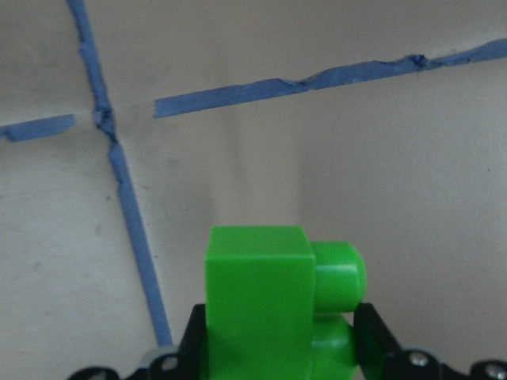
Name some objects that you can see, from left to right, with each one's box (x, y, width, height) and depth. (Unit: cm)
1. blue tape strip: [0, 115, 76, 27]; 21.0 cm
2. blue tape strip: [67, 0, 105, 345]; 20.9 cm
3. blue tape strip: [154, 39, 353, 79]; 20.7 cm

